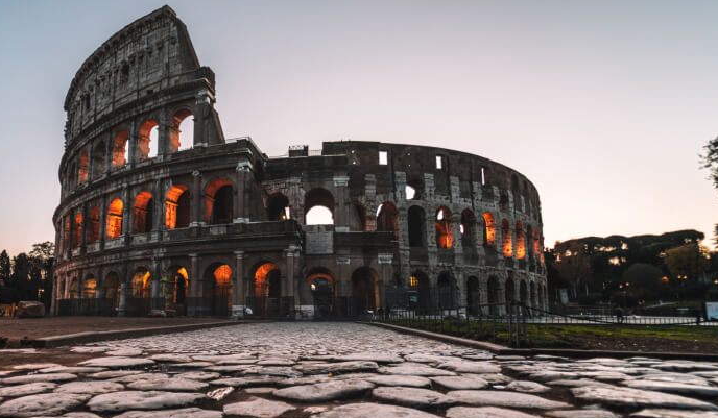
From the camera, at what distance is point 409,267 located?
96.0 ft

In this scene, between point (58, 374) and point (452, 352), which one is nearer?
point (58, 374)

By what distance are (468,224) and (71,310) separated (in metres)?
25.9

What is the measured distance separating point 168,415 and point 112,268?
93.3ft

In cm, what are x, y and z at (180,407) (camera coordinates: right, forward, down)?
(-89, 221, 98)

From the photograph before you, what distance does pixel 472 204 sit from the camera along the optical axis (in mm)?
32005

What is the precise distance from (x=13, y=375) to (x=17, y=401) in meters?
1.22

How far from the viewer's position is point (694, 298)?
2043 inches

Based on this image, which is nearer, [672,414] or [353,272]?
[672,414]

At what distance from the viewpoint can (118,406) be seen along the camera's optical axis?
2.18 m

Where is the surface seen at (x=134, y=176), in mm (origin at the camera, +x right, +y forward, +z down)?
(-13370, 26441, -1923)

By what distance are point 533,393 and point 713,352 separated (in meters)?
3.49

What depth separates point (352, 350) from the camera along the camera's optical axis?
18.2ft

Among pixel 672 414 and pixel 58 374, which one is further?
pixel 58 374

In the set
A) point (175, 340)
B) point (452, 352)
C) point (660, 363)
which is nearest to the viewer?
point (660, 363)

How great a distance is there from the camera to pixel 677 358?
445cm

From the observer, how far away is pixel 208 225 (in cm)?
2403

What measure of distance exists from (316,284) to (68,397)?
3711 cm

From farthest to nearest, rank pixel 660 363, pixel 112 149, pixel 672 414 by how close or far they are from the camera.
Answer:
1. pixel 112 149
2. pixel 660 363
3. pixel 672 414

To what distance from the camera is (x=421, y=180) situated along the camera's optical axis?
101 ft

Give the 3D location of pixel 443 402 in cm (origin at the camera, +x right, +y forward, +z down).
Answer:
(43, 234, 100)

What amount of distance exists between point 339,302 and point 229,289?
6629 mm

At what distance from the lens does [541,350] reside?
188 inches
